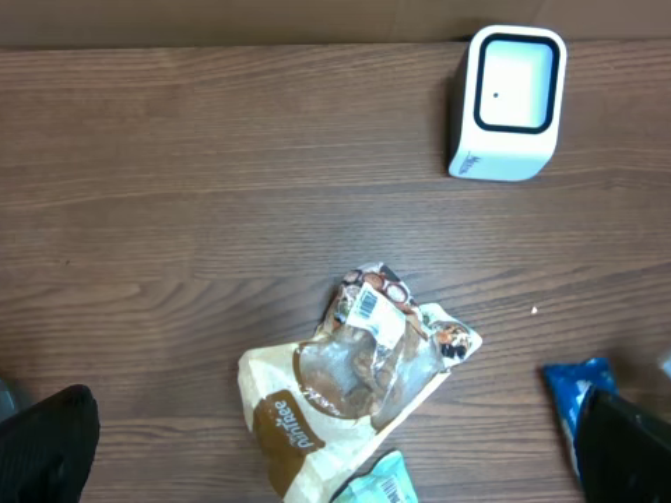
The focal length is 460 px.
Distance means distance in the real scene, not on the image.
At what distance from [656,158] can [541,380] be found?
273 millimetres

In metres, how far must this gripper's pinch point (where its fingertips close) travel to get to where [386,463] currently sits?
0.34

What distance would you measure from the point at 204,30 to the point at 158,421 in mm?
395

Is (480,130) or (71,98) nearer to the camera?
(480,130)

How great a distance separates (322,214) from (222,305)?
131 mm

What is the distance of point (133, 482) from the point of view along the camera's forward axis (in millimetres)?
396

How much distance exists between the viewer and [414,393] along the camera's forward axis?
404 millimetres

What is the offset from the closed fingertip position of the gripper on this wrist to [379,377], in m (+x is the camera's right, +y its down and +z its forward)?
(0.040, 0.076, 0.300)

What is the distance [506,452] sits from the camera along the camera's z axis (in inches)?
16.38

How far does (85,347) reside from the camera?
418 millimetres

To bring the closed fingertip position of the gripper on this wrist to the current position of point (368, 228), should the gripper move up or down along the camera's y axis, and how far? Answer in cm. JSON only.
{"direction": "up", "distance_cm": 5.7}

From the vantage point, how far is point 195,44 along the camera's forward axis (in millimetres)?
488

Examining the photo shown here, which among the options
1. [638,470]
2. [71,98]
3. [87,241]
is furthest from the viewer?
[71,98]

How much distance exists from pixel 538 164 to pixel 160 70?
1.311ft

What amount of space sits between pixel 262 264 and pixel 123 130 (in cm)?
20.3

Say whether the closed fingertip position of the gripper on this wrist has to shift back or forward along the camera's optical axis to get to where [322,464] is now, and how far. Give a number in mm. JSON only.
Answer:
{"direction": "forward", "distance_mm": 284}

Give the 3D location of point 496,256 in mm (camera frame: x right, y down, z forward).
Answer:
(161, 5, 455)

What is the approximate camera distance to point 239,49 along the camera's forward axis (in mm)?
490

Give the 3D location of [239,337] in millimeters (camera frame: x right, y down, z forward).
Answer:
(-90, 81, 427)

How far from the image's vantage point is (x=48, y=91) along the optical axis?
47.1 centimetres

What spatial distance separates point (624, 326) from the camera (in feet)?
1.46

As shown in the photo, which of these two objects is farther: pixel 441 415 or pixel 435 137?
pixel 435 137

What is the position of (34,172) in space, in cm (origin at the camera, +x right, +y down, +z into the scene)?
(-30.4, -8.0, 45.2)

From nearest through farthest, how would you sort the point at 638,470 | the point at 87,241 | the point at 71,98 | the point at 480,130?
1. the point at 638,470
2. the point at 480,130
3. the point at 87,241
4. the point at 71,98

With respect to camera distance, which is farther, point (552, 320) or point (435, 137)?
point (435, 137)

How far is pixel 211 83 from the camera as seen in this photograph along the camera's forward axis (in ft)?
1.58

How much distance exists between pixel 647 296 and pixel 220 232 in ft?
1.42
